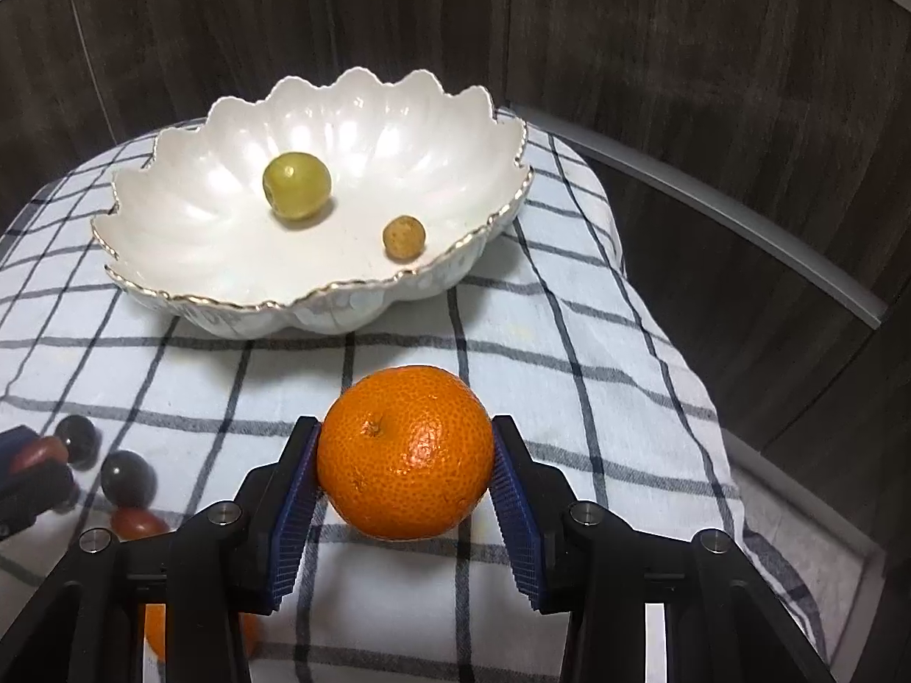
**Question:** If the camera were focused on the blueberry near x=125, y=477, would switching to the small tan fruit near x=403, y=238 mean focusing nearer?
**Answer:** no

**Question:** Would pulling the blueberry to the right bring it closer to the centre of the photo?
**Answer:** yes

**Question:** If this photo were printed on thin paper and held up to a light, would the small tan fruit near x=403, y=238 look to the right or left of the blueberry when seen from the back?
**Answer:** left

